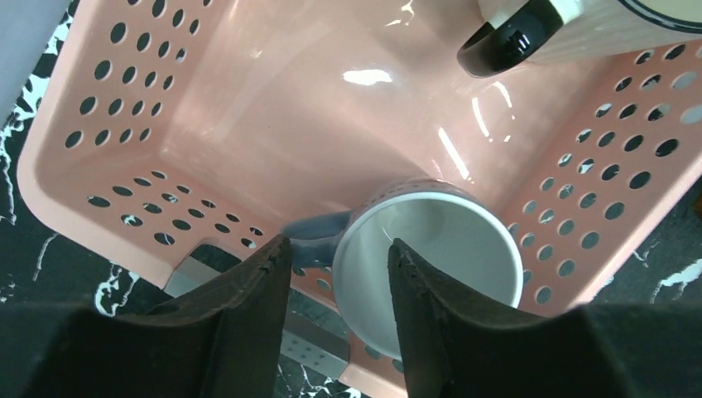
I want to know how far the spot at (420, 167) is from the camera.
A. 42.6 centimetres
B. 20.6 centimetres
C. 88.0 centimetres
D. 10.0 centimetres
B. 20.6 centimetres
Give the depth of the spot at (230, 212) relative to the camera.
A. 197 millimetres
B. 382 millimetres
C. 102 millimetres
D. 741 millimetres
A. 197 millimetres
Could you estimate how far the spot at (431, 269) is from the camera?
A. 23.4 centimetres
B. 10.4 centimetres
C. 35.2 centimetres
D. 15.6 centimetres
B. 10.4 centimetres
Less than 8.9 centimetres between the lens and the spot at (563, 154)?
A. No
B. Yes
A. No
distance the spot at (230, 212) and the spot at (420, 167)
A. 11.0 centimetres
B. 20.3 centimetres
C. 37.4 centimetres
A. 11.0 centimetres
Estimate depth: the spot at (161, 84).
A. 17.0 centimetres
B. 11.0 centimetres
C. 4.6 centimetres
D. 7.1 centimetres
A. 17.0 centimetres
